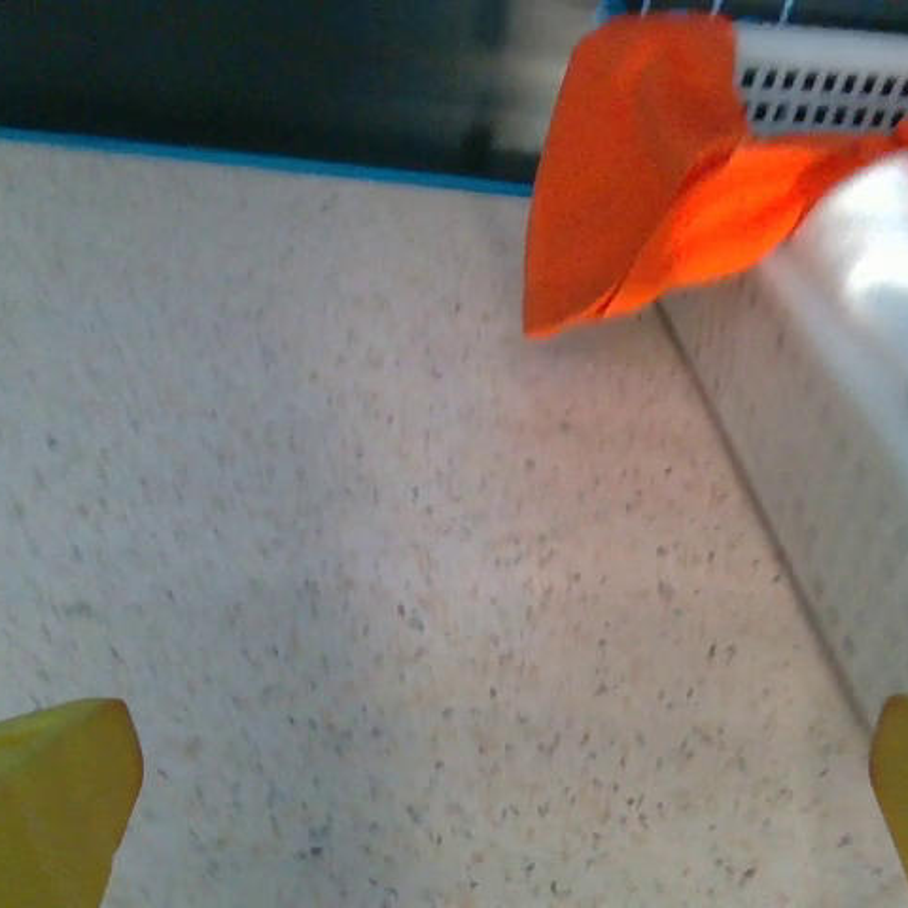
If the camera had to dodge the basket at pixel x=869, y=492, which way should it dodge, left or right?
left

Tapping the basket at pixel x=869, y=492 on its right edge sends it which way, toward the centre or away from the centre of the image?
toward the centre

